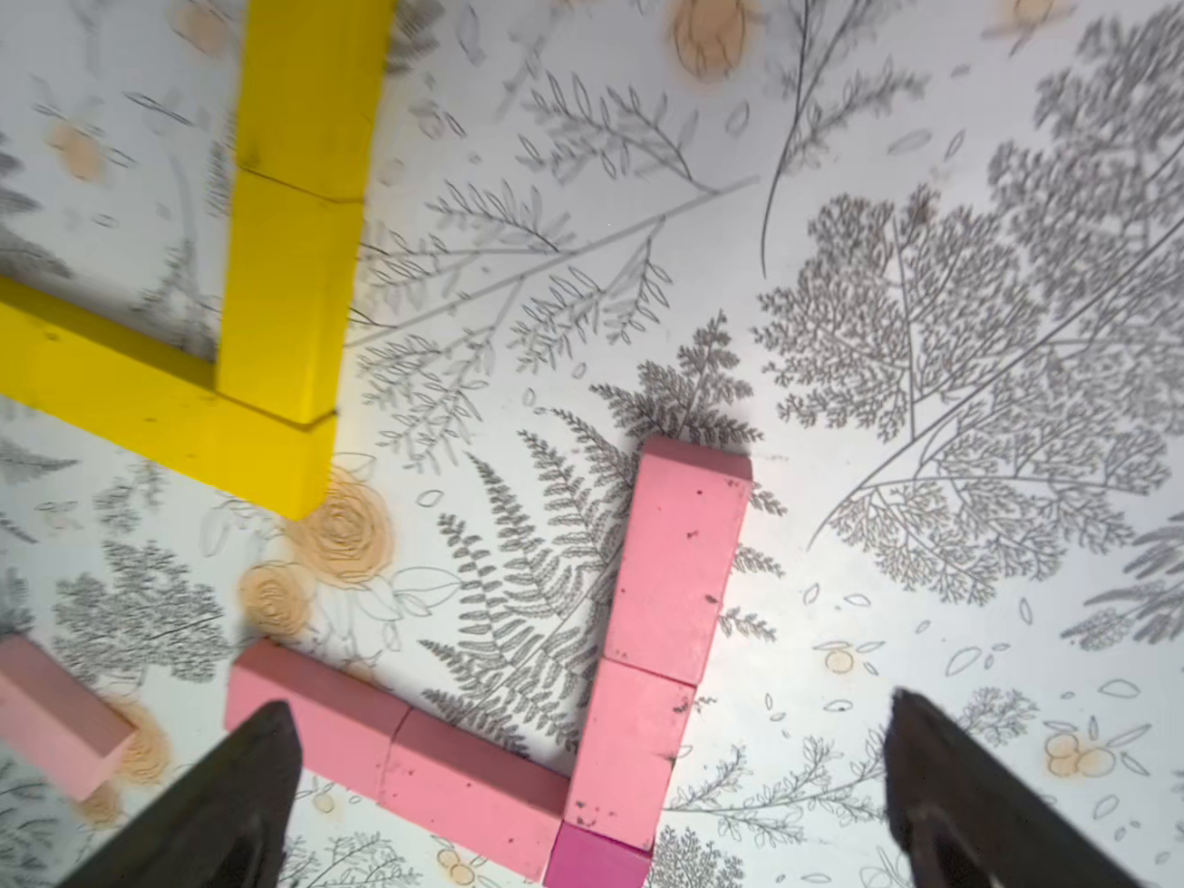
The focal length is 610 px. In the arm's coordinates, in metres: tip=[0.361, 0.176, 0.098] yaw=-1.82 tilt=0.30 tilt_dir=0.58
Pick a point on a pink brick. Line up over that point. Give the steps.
Pink brick: at (460, 785)
Spot straight below the gripper: (652, 510)
Gap right in the picture ≈ -0.060 m
Gap up in the picture ≈ -0.100 m
Picture right, in the arm's axes = (cos(yaw), sin(yaw)) = (cos(-1.82), sin(-1.82)) = (-0.247, -0.969)
Picture up, in the arm's axes = (-sin(yaw), cos(yaw)) = (0.969, -0.247)
Move = gap right × picture right + gap up × picture up = -0.060 × (-0.247, -0.969) + (-0.100) × (0.969, -0.247) = (-0.082, 0.083) m
New position = tip + move = (0.361, 0.176) + (-0.082, 0.083) = (0.279, 0.259) m
Length of the move = √((-0.082)² + 0.083²) = 0.117 m
Lined up already (within 0.02 m)? 0.117 ≥ 0.02, so no
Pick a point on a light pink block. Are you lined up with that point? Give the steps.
Light pink block: at (54, 722)
Spot straight below the gripper: (652, 510)
Gap right in the picture ≈ -0.235 m
Gap up in the picture ≈ -0.112 m
Picture right, in the arm's axes = (cos(yaw), sin(yaw)) = (cos(-1.82), sin(-1.82)) = (-0.247, -0.969)
Picture up, in the arm's axes = (-sin(yaw), cos(yaw)) = (0.969, -0.247)
Move = gap right × picture right + gap up × picture up = -0.235 × (-0.247, -0.969) + (-0.112) × (0.969, -0.247) = (-0.050, 0.255) m
New position = tip + move = (0.361, 0.176) + (-0.050, 0.255) = (0.311, 0.431) m
Length of the move = √((-0.050)² + 0.255²) = 0.260 m
Lined up (within 0.02 m)? 0.260 ≥ 0.02, so no
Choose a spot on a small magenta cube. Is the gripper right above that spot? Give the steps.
Small magenta cube: at (598, 869)
Spot straight below the gripper: (652, 510)
Gap right in the picture ≈ -0.013 m
Gap up in the picture ≈ -0.122 m
Picture right, in the arm's axes = (cos(yaw), sin(yaw)) = (cos(-1.82), sin(-1.82)) = (-0.247, -0.969)
Picture up, in the arm's axes = (-sin(yaw), cos(yaw)) = (0.969, -0.247)
Move = gap right × picture right + gap up × picture up = -0.013 × (-0.247, -0.969) + (-0.122) × (0.969, -0.247) = (-0.115, 0.043) m
New position = tip + move = (0.361, 0.176) + (-0.115, 0.043) = (0.246, 0.219) m
Length of the move = √((-0.115)² + 0.043²) = 0.123 m
Lined up (within 0.02 m)? 0.123 ≥ 0.02, so no
